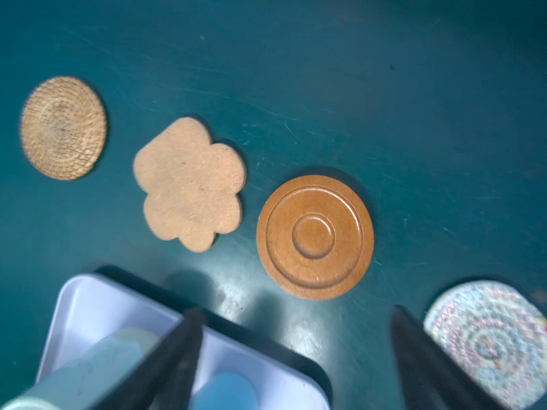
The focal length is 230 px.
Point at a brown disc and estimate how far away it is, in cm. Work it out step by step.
Position in the image: (315, 229)
Edge pixels: (315, 175), (315, 299)
Span in the image = 299 - 175 = 124 px
Actual span: about 11.0 cm
Depth = focal length * actual span / span in the image = 230 * 11.0 / 124 = 20.4 cm
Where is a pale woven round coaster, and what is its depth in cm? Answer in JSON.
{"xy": [62, 118], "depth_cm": 25.4}
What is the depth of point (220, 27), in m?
0.233
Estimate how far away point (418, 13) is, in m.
0.207
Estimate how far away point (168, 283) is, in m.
0.248
